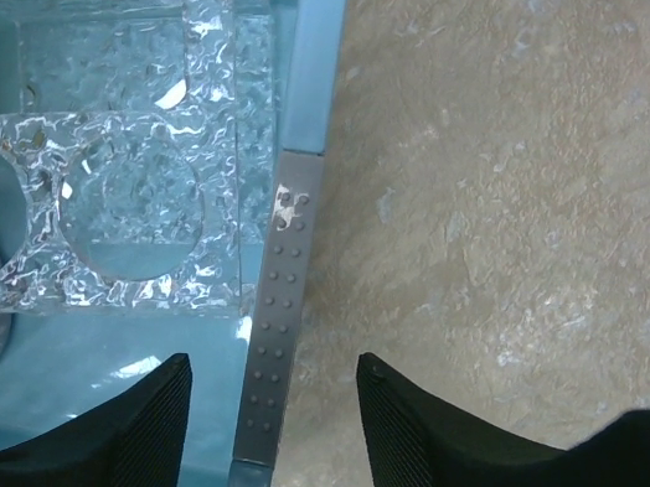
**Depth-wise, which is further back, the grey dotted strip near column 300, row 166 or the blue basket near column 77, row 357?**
the blue basket

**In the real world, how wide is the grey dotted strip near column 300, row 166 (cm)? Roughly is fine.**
1 cm

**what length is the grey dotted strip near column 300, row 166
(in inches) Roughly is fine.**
3 in

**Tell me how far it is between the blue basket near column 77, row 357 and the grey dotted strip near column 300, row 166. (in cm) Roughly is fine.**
15 cm

